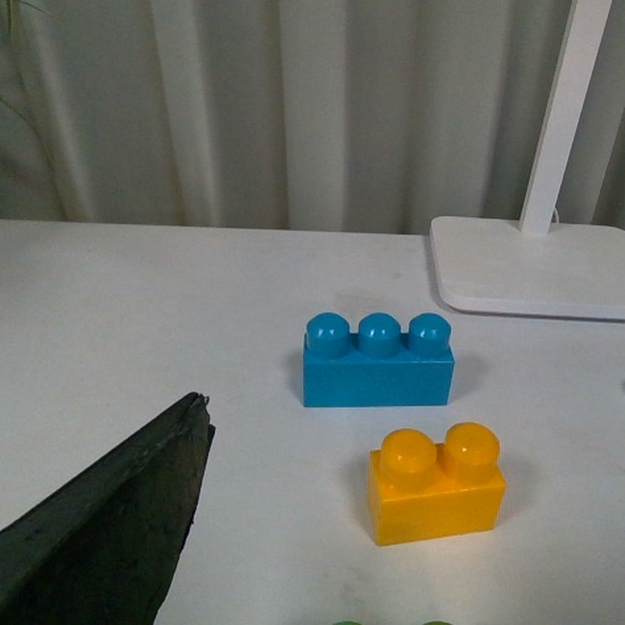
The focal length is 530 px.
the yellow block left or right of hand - right
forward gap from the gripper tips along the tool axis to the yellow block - 3.8in
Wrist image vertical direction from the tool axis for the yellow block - down
